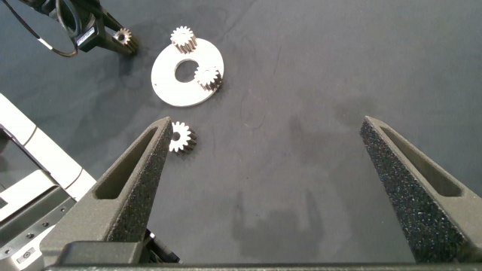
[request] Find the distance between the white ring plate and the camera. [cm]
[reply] 45.1 centimetres
